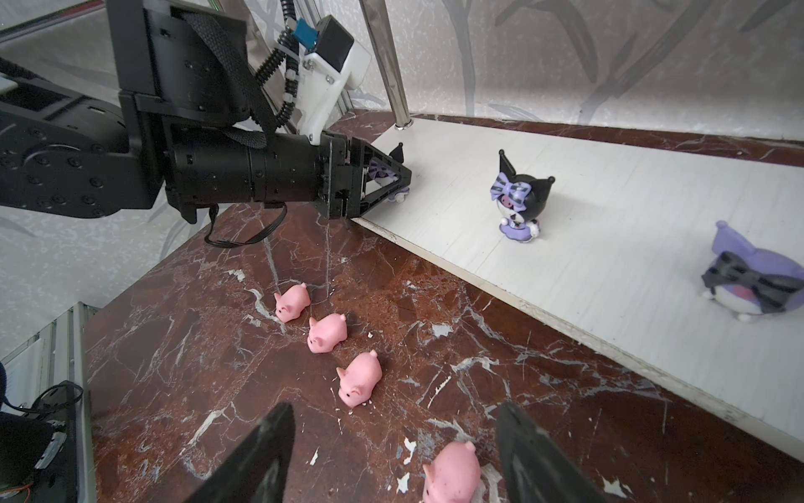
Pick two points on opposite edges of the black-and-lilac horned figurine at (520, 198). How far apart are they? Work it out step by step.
Real size ≈ 4.1 cm
Opposite edges: (490, 190), (545, 206)
Size in the image = √((545 - 490)² + (206 - 190)²) = 57 px
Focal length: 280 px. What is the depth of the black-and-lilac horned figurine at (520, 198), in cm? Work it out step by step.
Depth = focal length × real size / size in the image = 280 × 4.1 / 57 = 20.1 cm
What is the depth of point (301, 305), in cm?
35.2
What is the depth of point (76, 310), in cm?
54.3
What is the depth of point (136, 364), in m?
0.397
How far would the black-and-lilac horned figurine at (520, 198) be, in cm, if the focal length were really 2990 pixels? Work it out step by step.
Depth = focal length × real size / size in the image = 2990 × 4.1 / 57 = 215.1 cm
